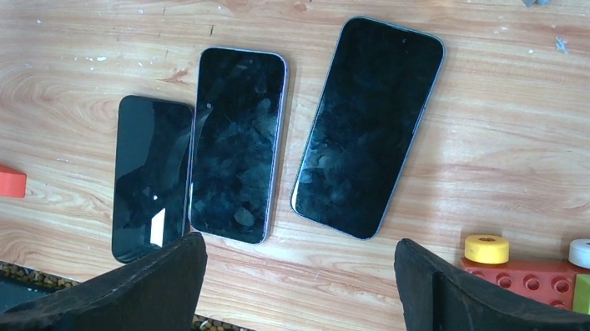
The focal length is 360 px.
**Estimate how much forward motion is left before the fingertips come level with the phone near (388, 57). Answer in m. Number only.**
0.143

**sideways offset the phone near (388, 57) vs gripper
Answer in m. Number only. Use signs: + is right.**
0.056

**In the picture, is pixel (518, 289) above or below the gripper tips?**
below

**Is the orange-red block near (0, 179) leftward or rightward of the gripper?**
left

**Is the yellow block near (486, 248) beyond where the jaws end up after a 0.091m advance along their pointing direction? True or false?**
false

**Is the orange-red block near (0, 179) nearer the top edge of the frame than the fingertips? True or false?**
true

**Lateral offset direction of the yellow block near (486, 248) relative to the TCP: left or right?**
right

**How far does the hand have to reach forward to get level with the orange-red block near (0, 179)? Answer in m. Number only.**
0.146

